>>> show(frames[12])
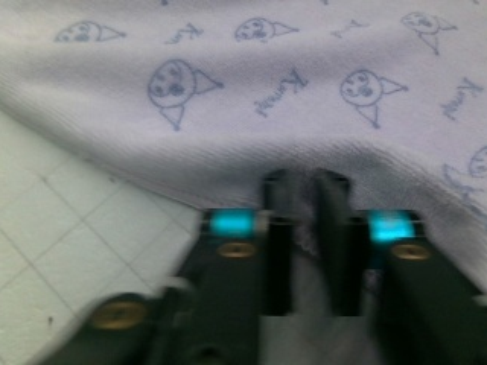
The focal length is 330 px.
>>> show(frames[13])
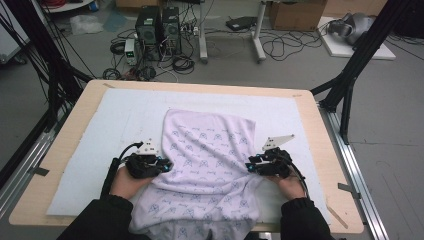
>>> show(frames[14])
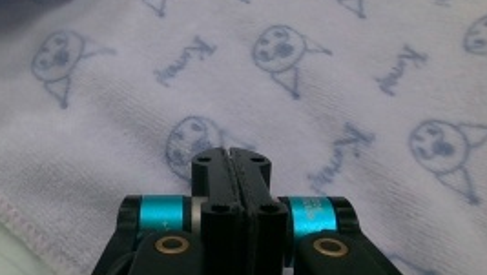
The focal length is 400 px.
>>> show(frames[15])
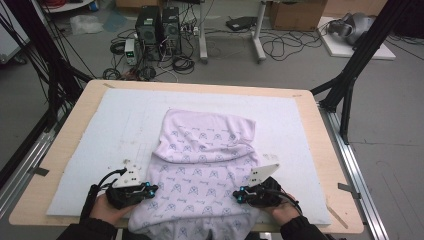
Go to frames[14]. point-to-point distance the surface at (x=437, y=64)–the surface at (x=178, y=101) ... 98 mm
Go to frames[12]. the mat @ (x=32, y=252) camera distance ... 111 mm
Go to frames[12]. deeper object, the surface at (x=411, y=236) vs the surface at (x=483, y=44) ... The surface at (x=483, y=44)
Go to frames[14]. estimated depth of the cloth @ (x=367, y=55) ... 153 mm
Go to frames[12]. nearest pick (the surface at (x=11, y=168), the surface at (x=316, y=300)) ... The surface at (x=316, y=300)
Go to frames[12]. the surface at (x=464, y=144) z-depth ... 113 mm
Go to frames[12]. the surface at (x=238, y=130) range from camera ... 113 mm
